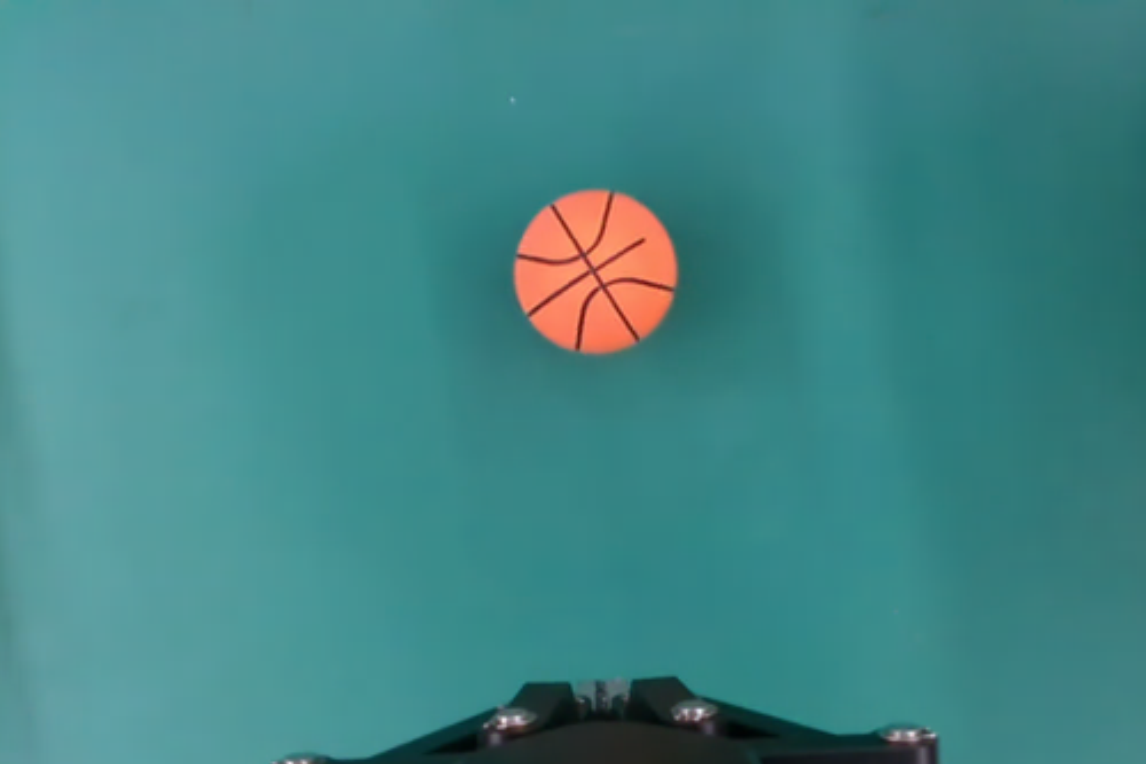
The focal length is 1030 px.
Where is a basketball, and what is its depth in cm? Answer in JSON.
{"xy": [597, 255], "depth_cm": 36.4}
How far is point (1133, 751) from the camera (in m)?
0.435
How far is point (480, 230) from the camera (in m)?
0.419
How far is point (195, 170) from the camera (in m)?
0.420
